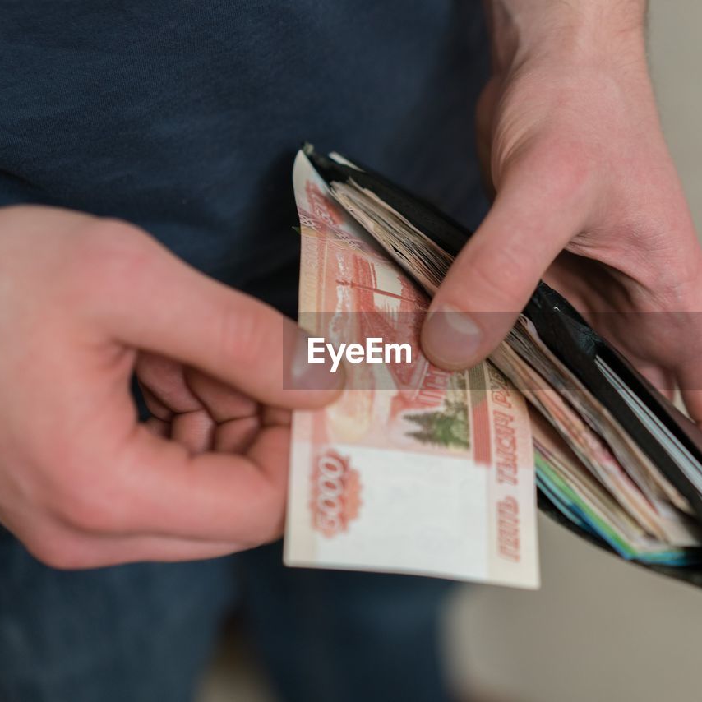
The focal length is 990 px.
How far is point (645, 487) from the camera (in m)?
0.265
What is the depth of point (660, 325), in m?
0.363
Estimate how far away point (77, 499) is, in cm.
23.7
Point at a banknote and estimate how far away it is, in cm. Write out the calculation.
Location: (401, 427)
Edges: (297, 159), (460, 579)
Size in pixels = √((460 - 297)² + (579 - 159)²) = 451 px
True size ≈ 12.2 cm
Depth = focal length · true size / size in pixels = 990 · 12.2 / 451 = 26.8 cm
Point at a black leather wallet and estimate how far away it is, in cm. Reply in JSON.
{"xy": [662, 438], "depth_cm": 27.2}
